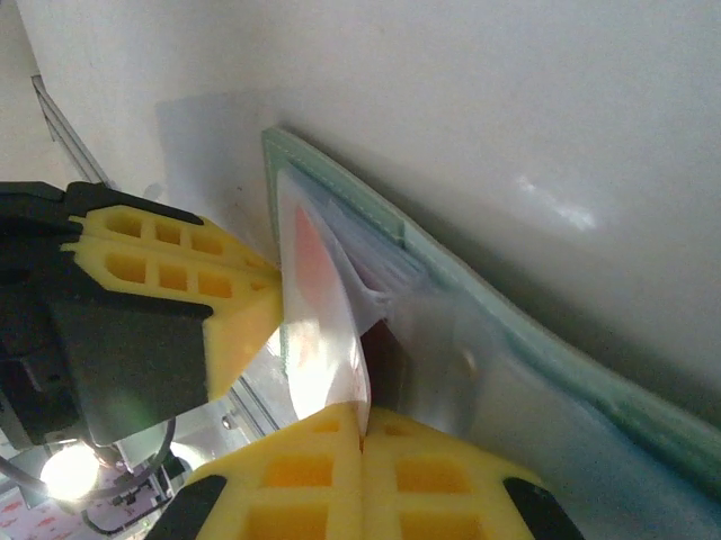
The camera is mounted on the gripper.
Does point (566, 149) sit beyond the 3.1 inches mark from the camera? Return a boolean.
False

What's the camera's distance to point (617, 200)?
2.4 inches or so.

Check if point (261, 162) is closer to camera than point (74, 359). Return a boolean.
False

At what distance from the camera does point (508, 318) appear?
The depth is 3.0 inches.

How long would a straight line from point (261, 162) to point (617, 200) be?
roughly 4.0 inches

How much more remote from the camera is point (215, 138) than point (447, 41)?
3.4 inches, approximately.

